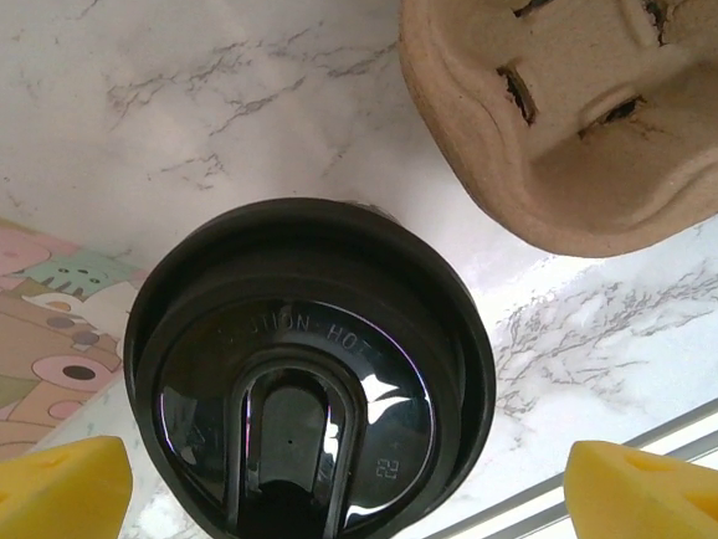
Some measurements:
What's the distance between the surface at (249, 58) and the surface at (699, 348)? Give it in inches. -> 9.1 in
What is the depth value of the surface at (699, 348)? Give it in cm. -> 21.8 cm
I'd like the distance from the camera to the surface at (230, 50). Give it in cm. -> 20.0 cm
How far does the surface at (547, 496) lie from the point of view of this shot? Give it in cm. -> 24.4 cm
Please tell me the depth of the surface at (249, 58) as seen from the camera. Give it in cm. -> 20.0 cm
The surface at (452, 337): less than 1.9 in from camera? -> no
